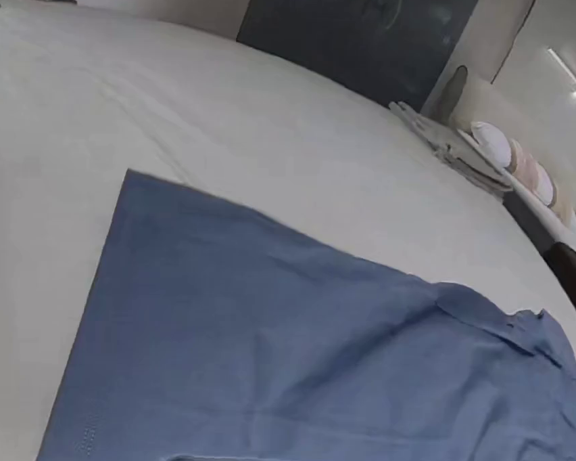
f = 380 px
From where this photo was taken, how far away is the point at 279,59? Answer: From the viewpoint of this photo, the point at 279,59 is 106.3 cm away.
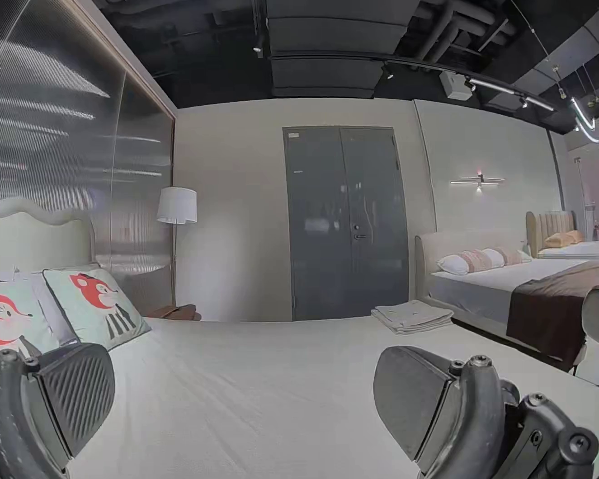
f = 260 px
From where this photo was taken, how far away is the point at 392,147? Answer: From the viewpoint of this photo, the point at 392,147 is 306.9 cm away.
